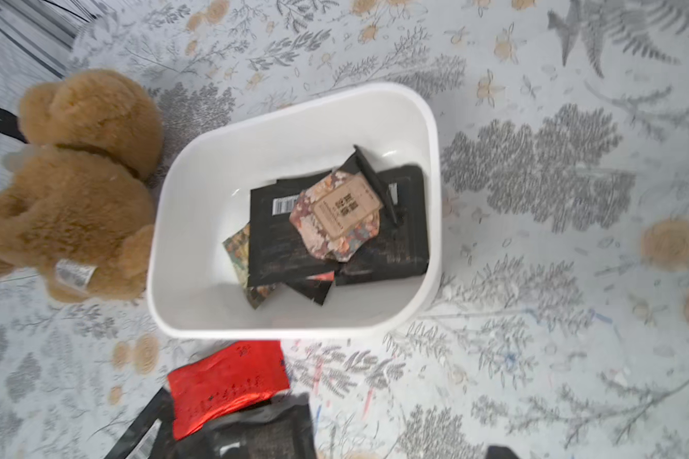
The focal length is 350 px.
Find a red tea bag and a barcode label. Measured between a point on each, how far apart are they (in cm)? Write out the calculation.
Red tea bag: pixel (235, 378), depth ≈ 28.5 cm
Barcode label: pixel (138, 456), depth ≈ 28.6 cm
Gap in the image plane ≈ 10.0 cm
Depth gap = 28.6 − 28.5 = 0.1 cm
Total distance = √(gap in the image plane² + depth gap²) = √(10.0² + 0.1²) = 10.0 cm
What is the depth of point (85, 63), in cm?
55.5
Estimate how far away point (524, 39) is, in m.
0.276
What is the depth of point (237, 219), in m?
0.349
